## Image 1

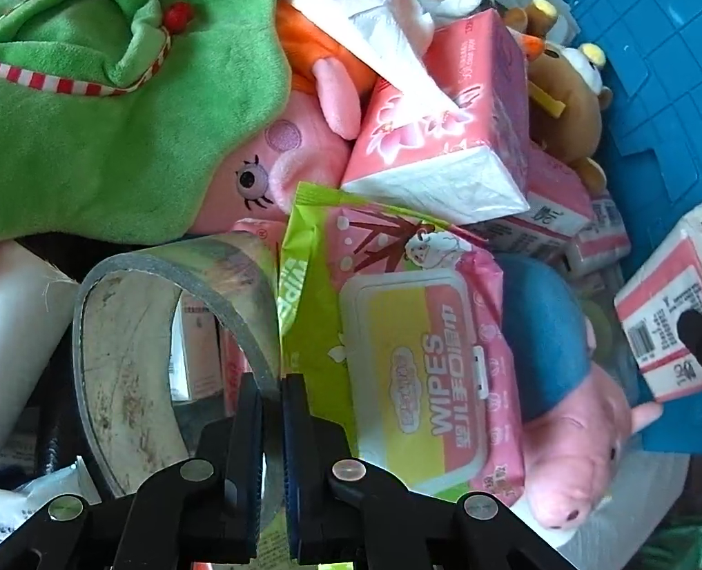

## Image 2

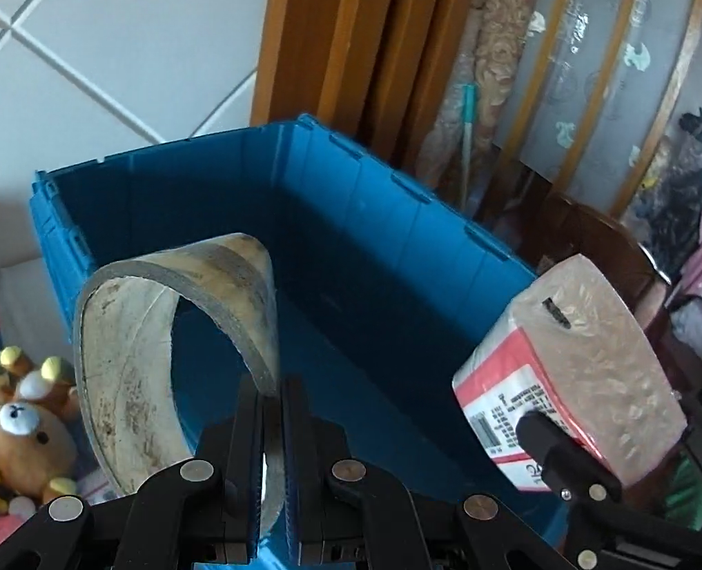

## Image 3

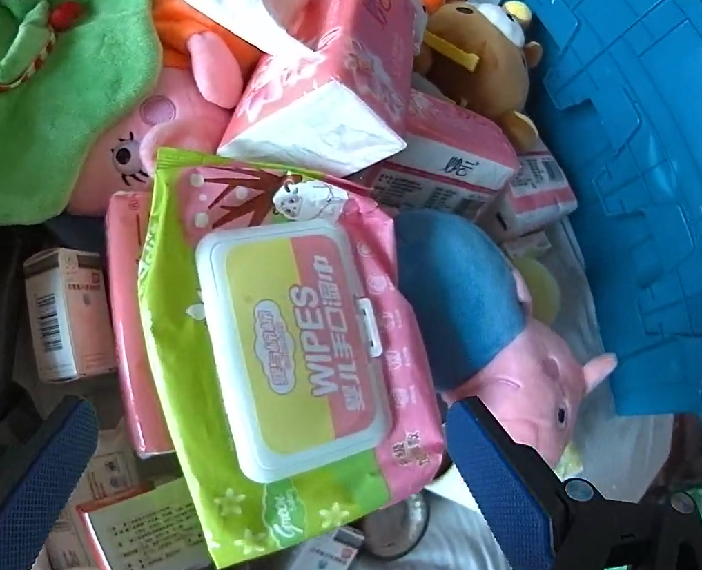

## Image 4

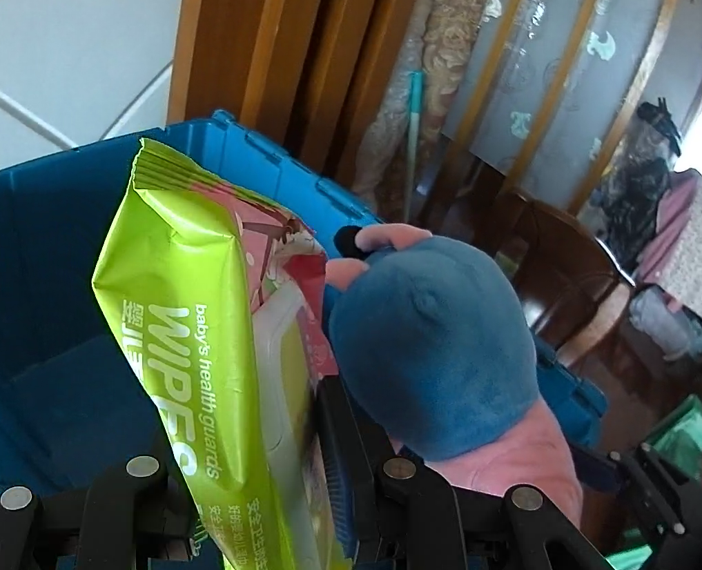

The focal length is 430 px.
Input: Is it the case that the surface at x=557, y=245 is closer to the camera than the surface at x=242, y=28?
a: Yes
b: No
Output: b
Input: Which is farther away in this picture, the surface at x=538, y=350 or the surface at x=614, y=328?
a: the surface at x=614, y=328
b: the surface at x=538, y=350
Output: a
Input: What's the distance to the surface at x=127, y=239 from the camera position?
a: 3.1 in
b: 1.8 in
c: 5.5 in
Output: a
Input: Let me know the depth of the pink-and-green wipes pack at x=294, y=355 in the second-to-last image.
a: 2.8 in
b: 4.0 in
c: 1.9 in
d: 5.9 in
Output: d
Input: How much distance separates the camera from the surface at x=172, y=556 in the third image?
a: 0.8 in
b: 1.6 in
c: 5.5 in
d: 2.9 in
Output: c
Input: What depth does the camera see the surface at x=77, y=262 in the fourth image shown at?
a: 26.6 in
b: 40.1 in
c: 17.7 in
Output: c
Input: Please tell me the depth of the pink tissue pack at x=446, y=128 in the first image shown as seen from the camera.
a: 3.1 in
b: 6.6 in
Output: b
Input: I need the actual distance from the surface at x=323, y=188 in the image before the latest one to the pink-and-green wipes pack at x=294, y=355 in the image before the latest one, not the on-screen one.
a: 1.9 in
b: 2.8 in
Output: b
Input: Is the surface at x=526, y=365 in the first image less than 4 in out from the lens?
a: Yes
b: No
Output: b
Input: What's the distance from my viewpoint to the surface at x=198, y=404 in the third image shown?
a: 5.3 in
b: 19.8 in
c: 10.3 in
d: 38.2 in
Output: a
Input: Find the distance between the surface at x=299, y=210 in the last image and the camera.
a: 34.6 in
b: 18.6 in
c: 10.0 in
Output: b
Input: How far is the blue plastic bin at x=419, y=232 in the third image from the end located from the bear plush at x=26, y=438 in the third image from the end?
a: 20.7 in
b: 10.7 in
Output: a
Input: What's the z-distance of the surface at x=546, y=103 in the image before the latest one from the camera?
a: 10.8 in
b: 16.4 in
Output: b
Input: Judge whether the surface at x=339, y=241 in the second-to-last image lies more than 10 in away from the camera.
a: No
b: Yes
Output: a
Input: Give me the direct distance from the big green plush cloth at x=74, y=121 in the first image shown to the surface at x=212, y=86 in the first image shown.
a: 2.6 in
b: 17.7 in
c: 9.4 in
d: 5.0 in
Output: a
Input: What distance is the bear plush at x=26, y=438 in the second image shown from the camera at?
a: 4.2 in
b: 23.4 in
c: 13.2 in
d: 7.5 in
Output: c
